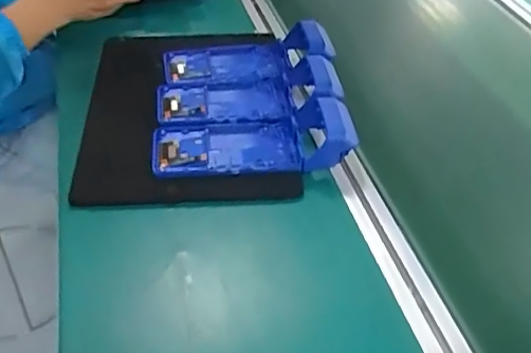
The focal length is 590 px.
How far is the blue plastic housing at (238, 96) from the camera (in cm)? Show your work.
Edge pixels: (156, 116), (337, 78)
True span ≈ 23.1 cm
Span in the image = √((337 − 156)² + (116 − 78)²) = 185 px
Depth = focal length × true span ÷ span in the image = 590 × 23.1 ÷ 185 = 73.7 cm
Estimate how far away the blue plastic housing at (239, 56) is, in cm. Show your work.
Edge pixels: (166, 77), (330, 39)
True span ≈ 23.1 cm
Span in the image = √((330 − 166)² + (77 − 39)²) = 168 px
Depth = focal length × true span ÷ span in the image = 590 × 23.1 ÷ 168 = 81.1 cm
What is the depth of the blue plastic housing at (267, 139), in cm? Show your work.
Edge pixels: (151, 165), (353, 126)
True span ≈ 23.5 cm
Span in the image = √((353 − 151)² + (165 − 126)²) = 206 px
Depth = focal length × true span ÷ span in the image = 590 × 23.5 ÷ 206 = 67.3 cm
